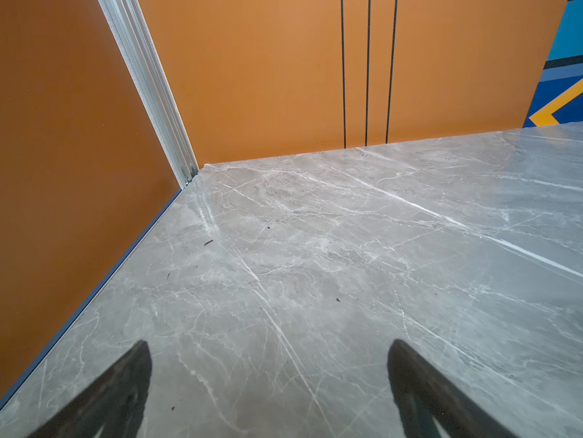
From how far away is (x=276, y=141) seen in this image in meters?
0.490

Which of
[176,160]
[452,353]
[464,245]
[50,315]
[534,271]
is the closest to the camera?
[452,353]

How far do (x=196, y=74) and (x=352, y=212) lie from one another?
368 millimetres

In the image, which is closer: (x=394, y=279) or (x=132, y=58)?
(x=394, y=279)

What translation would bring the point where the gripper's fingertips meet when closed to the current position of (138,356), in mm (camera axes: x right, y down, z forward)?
(-45, -4, -12)

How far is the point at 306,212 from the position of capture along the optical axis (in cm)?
32.5

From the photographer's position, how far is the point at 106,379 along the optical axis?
0.070 m

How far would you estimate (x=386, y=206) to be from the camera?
0.309m

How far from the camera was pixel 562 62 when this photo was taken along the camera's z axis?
1.249 feet

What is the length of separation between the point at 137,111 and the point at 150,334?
376mm

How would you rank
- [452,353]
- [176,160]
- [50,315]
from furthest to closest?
1. [176,160]
2. [50,315]
3. [452,353]

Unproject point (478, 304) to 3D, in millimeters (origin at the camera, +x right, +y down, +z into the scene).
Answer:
(142, 60, 202)

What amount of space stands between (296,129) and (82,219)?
0.374 metres

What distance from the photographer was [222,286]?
0.248 metres

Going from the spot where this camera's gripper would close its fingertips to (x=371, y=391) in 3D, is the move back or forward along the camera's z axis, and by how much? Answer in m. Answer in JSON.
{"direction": "forward", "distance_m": 0.071}

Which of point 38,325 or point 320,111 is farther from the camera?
point 320,111

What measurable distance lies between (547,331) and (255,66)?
459 millimetres

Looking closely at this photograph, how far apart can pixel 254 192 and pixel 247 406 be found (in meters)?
0.273

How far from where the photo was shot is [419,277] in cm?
22.7

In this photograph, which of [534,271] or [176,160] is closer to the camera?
[534,271]

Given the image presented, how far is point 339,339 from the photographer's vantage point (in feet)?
0.636

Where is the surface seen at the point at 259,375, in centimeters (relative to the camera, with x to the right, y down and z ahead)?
(-2.5, 10.7, 18.1)

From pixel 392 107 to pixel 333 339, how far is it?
38.5 cm

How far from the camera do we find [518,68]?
0.389m

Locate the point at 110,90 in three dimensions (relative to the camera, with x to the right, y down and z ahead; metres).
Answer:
(-0.289, -0.191, 0.364)

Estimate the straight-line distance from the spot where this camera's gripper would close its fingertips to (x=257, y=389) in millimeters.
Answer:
103

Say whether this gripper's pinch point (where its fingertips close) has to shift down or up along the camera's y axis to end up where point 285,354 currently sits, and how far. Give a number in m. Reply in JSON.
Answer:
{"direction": "down", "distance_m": 0.048}
